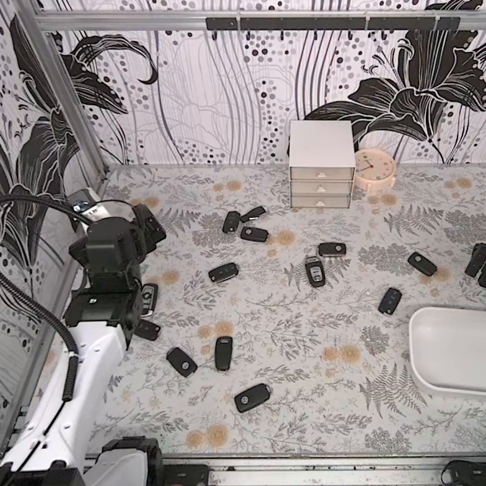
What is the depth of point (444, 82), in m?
1.086
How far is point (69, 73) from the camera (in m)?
1.045
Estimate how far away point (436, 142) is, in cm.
121.9
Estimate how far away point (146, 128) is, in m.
1.176
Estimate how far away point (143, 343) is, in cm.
92.2
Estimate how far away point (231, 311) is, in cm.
97.0
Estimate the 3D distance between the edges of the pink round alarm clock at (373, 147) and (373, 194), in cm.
13.9
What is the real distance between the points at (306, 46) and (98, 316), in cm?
72.1
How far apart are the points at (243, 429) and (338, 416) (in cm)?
17.5
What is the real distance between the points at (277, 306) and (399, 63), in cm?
61.6
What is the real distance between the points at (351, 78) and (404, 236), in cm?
39.7
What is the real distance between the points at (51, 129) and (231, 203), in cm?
44.8
